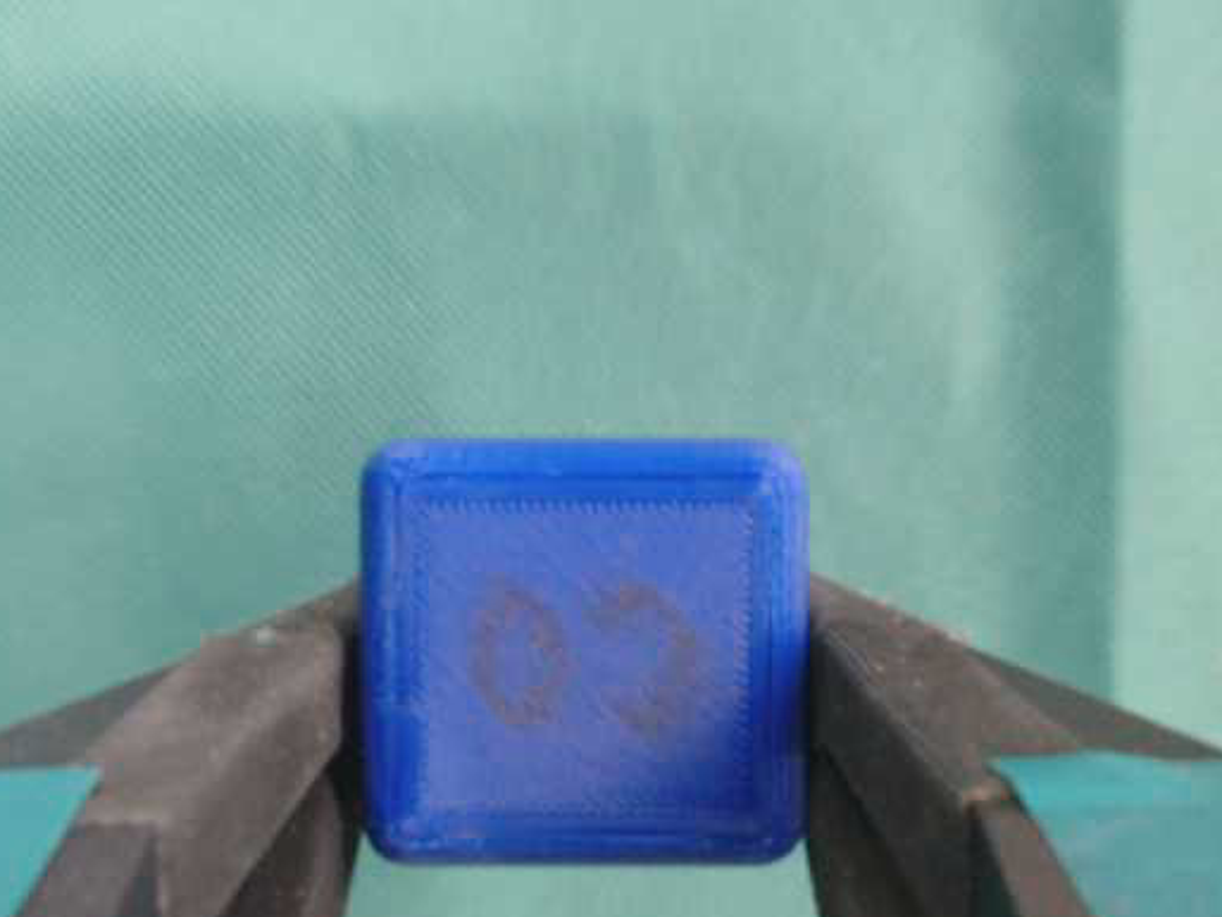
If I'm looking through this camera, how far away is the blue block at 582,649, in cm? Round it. 13 centimetres.
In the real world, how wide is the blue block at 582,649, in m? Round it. 0.04 metres.
